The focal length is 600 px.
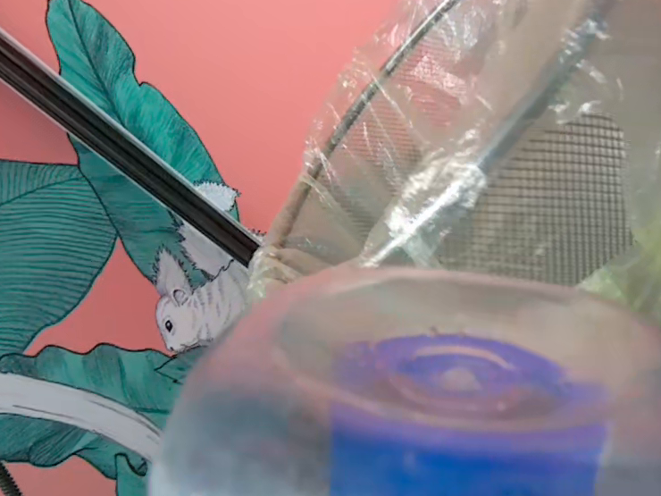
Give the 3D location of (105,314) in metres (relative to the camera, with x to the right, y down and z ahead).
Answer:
(-0.282, 0.085, 0.833)

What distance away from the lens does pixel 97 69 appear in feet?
2.721

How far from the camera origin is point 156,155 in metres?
0.905

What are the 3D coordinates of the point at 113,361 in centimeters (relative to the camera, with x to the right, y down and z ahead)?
(-27.0, 14.1, 82.0)

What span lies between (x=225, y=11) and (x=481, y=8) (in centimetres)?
35.5

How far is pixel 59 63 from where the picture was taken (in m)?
0.852

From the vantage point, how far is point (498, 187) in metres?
0.213

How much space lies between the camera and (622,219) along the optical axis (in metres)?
0.223

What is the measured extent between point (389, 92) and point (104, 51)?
1.615ft

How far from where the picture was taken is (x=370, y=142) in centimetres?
44.2

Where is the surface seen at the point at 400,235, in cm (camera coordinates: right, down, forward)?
(2.8, -0.3, 22.8)

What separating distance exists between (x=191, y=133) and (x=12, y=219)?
235mm

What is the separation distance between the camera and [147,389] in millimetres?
831

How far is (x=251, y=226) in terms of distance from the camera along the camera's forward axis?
36.93 inches

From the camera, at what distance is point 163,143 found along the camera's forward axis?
880 mm
